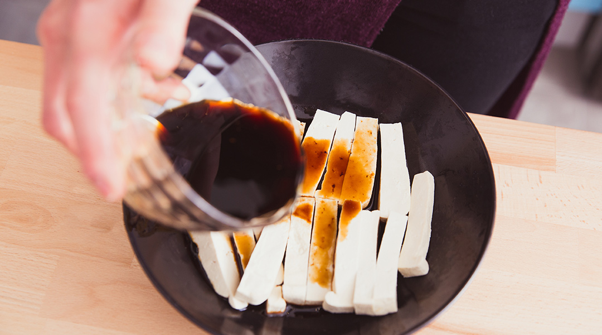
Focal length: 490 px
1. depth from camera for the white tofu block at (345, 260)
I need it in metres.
0.26 m
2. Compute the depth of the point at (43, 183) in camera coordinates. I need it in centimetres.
29 cm
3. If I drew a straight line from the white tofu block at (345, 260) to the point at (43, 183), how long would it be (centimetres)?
18 cm
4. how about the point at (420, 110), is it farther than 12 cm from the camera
yep
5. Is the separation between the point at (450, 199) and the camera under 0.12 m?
nope
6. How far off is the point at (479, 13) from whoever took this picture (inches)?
14 in
